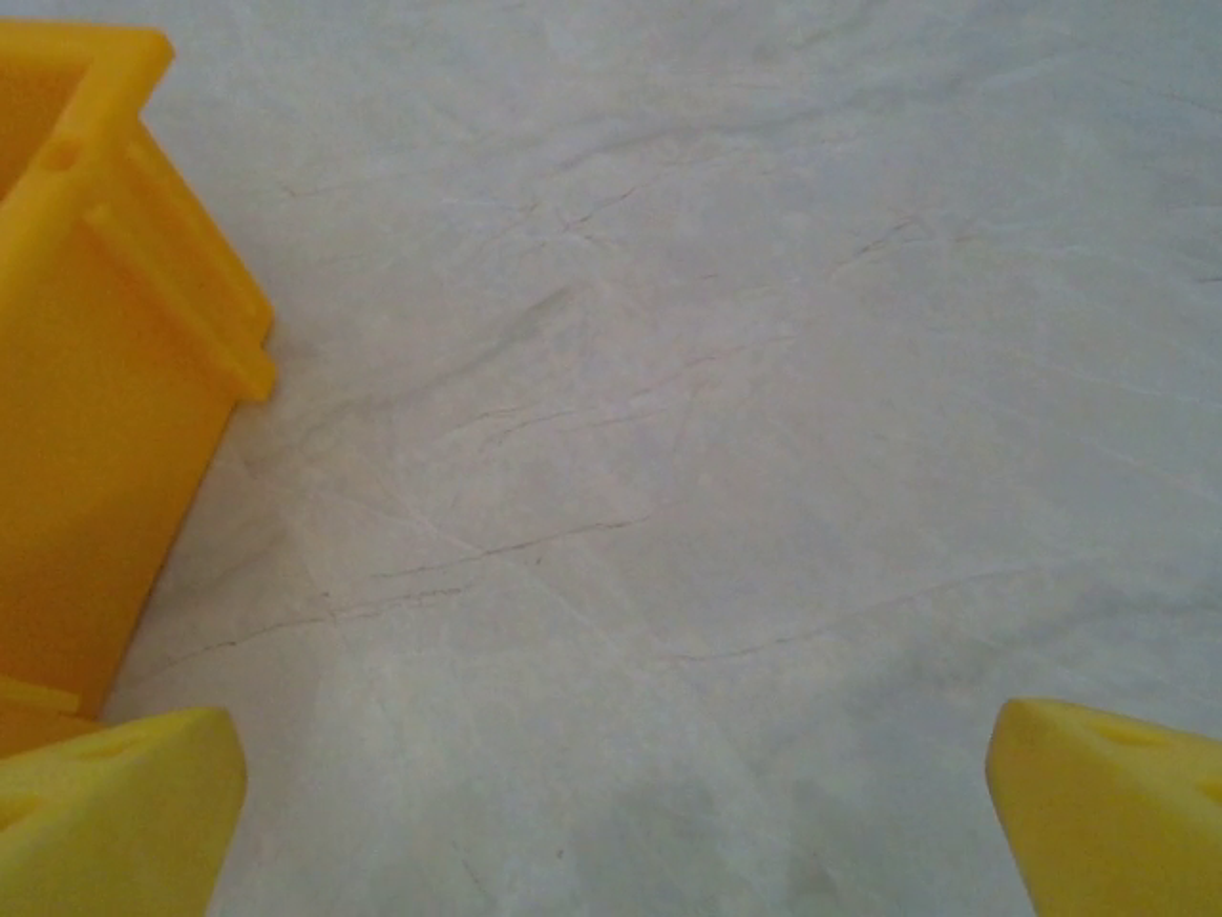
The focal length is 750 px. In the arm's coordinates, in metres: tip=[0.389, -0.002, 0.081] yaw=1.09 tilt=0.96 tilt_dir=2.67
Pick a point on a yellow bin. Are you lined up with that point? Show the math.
Yellow bin: pixel (134, 316)
Spot straight below the gripper: (622, 791)
Offset right in the image ≈ -0.092 m
Offset up in the image ≈ 0.082 m
Image right, in the arm's axes = (cos(yaw), sin(yaw)) = (cos(1.09), sin(1.09)) = (0.462, 0.887)
Image up, in the arm's axes = (-sin(yaw), cos(yaw)) = (-0.887, 0.462)
Move = offset right × image right + offset up × image up = -0.092 × (0.462, 0.887) + 0.082 × (-0.887, 0.462) = (-0.115, -0.044) m
Target = tip + move = (0.389, -0.002) + (-0.115, -0.044) = (0.274, -0.046) m
Length of the move = √((-0.115)² + (-0.044)²) = 0.123 m
Lined up (within 0.02 m)? 0.123 ≥ 0.02, so no
